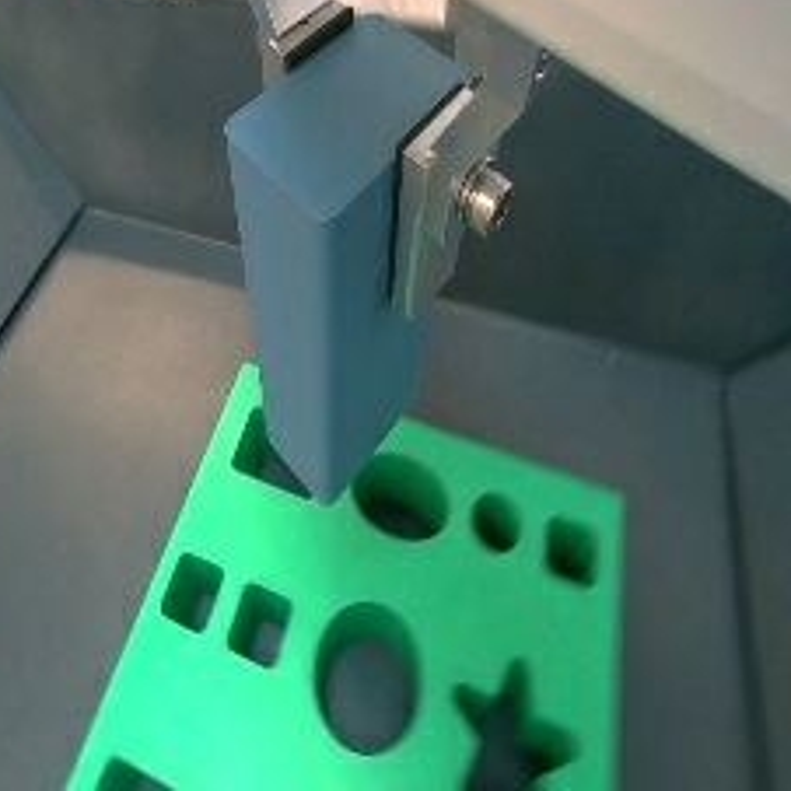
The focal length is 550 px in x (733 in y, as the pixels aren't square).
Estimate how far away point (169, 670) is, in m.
0.265
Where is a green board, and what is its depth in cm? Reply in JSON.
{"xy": [379, 638], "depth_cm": 30.6}
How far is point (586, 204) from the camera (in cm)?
35.4
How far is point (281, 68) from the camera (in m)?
0.130
